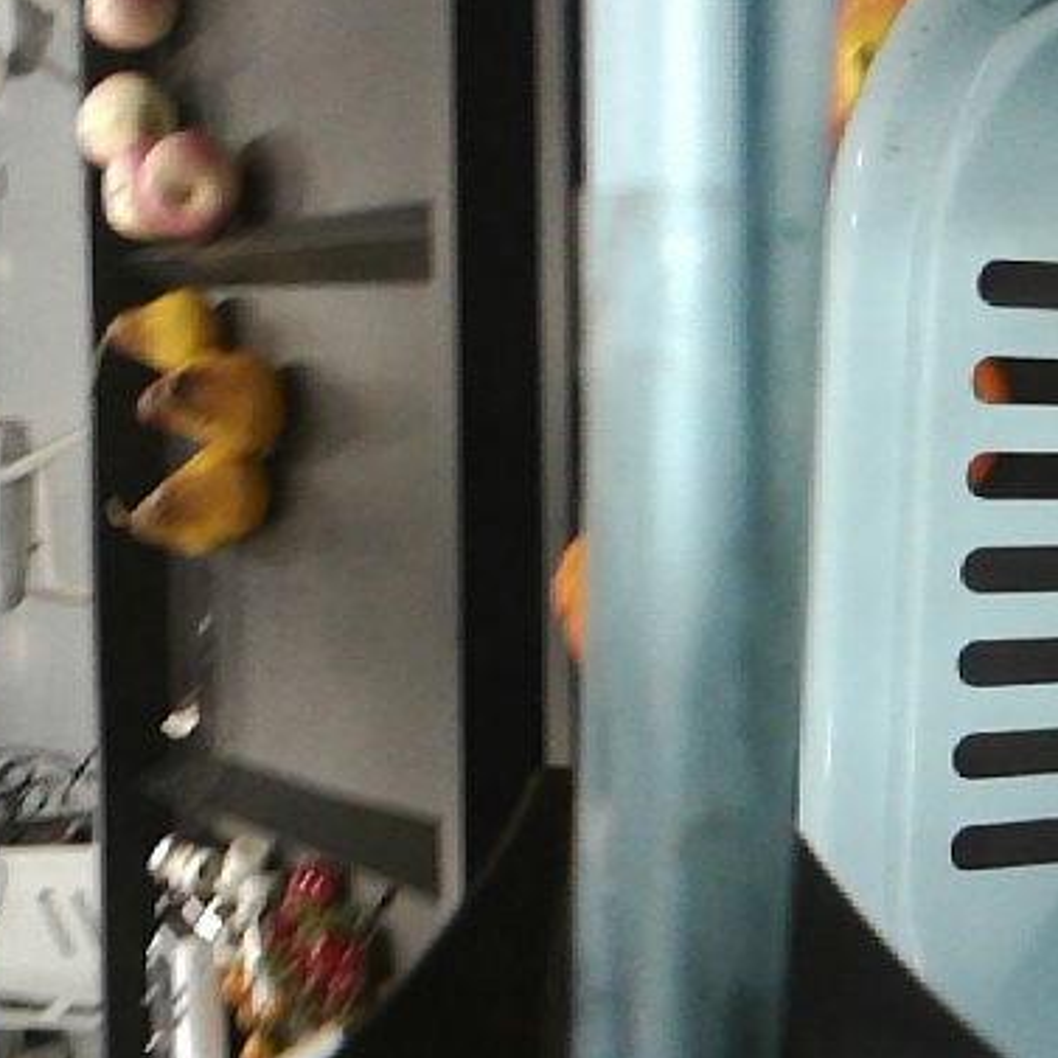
What is the position of the red apple expressed in the camera frame? Axes: x forward, y left, z up. Answer in mm. Answer: 1118, 367, 261
